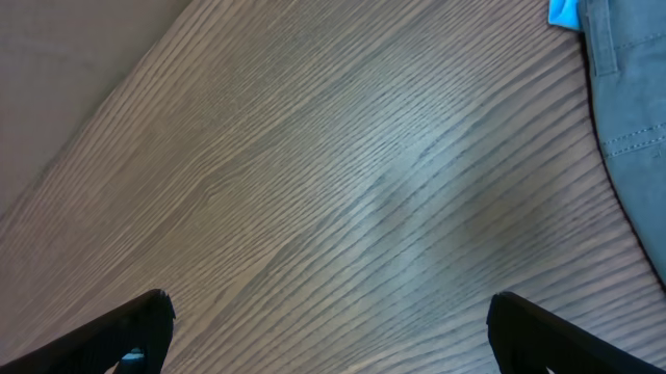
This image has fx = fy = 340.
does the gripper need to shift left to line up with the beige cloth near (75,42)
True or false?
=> True.
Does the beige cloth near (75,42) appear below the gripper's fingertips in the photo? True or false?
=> False.
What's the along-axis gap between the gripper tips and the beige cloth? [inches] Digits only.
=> 10.2
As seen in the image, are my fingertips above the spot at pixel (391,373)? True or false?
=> True.
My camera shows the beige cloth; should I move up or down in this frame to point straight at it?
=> up
